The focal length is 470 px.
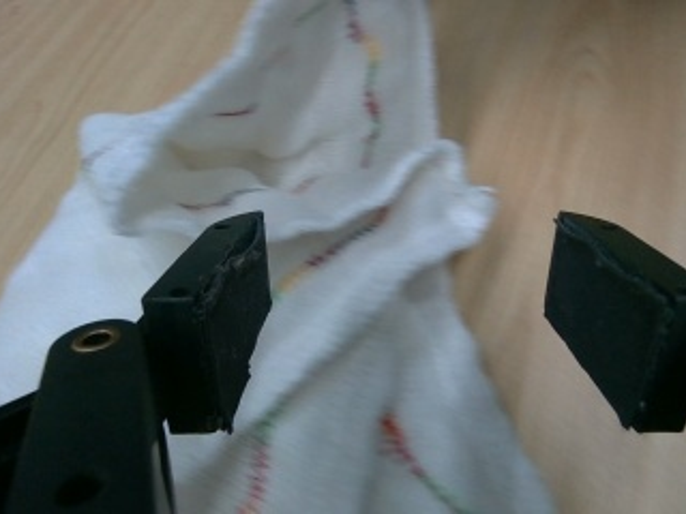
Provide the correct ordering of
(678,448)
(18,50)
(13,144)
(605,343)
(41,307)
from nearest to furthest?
(605,343)
(678,448)
(41,307)
(13,144)
(18,50)

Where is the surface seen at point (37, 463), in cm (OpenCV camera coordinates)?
(-3.3, 2.2, 5.2)

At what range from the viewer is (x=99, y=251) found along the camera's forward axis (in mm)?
175

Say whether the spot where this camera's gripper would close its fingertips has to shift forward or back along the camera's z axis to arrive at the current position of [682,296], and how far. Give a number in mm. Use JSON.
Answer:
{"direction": "back", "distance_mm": 41}

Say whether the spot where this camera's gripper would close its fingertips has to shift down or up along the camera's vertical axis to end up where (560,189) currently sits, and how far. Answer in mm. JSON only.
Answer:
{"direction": "up", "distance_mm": 19}

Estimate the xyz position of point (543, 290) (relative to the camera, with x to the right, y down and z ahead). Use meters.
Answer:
(0.064, 0.011, 0.143)

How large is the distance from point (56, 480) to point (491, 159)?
0.517 feet

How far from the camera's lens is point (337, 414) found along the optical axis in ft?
0.440

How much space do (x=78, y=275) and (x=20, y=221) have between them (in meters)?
0.048

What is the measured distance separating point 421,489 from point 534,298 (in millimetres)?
66

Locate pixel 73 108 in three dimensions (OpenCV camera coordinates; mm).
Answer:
(-124, -69, 224)

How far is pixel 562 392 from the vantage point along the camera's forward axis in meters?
0.129

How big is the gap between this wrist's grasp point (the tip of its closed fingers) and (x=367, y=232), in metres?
0.053

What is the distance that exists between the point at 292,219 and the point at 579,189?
0.328ft

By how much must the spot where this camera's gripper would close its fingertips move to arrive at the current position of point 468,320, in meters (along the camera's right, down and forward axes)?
(0.027, 0.024, 0.037)

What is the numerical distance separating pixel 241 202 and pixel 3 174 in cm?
12.0

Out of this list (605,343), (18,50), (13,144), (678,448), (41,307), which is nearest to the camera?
(605,343)

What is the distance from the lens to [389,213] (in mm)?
161

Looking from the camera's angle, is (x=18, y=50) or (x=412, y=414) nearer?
(x=412, y=414)

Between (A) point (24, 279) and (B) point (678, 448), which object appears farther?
(A) point (24, 279)

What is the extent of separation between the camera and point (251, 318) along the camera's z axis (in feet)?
0.316

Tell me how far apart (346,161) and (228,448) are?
104mm

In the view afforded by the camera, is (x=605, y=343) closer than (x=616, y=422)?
Yes

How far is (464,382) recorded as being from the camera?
0.445ft

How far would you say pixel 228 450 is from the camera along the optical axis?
12.4 cm

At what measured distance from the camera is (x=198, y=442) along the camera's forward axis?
124 mm

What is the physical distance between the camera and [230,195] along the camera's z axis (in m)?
0.173
